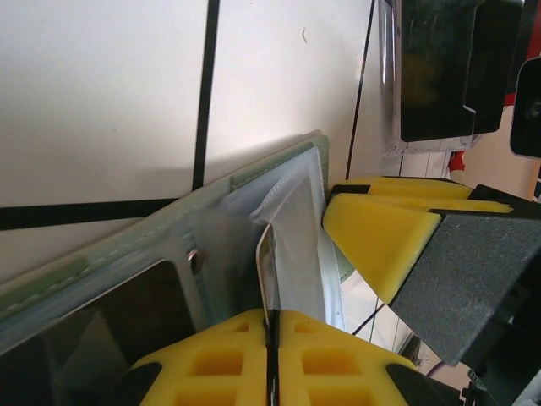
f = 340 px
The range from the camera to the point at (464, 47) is 165 millimeters.
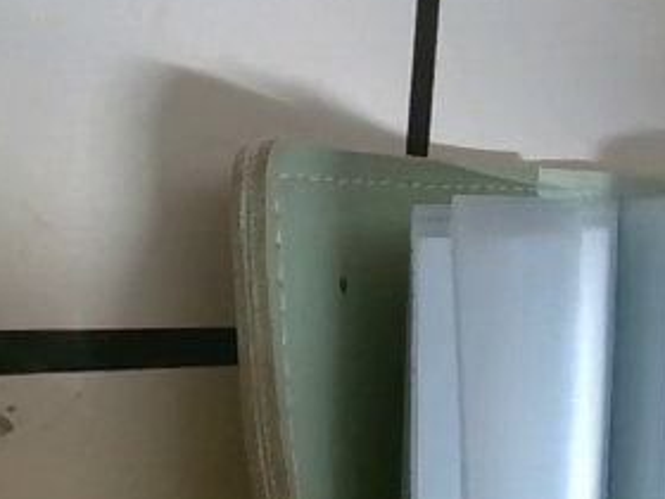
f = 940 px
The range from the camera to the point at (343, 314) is 99 millimeters.
